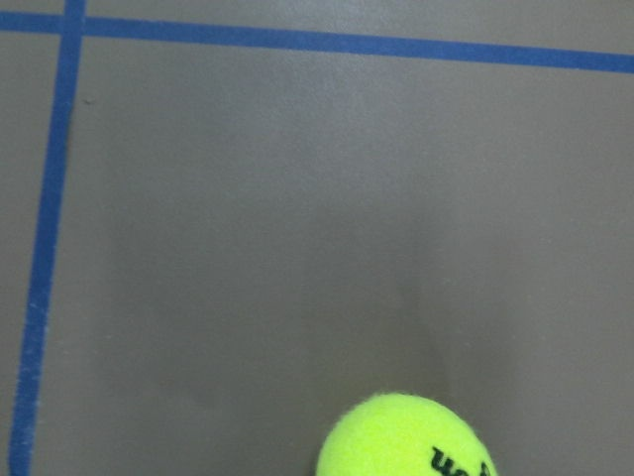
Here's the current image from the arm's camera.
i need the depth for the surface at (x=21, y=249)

207 mm.

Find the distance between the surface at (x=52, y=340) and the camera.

204 mm.

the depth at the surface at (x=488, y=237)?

227 mm.

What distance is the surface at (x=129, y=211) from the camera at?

213 mm.

